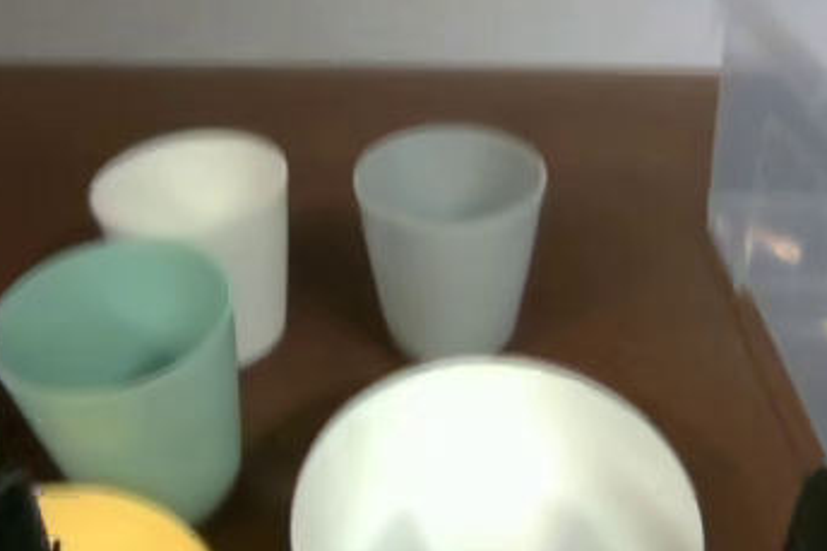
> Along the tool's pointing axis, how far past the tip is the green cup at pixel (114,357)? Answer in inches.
6.9 inches
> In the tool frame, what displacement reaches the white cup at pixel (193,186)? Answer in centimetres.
10.5 centimetres to the left, 6.2 centimetres down, 25.5 centimetres forward
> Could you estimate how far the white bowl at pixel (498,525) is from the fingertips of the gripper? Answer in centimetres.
19.5 centimetres
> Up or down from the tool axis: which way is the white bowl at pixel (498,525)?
Down
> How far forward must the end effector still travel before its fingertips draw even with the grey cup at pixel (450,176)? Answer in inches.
10.2 inches
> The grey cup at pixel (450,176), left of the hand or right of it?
Right
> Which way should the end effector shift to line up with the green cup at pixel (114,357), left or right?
Left
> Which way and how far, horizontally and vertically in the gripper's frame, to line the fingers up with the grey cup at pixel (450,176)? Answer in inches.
0.4 inches to the right, 2.3 inches down
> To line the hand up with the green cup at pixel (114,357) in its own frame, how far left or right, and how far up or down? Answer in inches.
4.7 inches to the left, 3.9 inches down
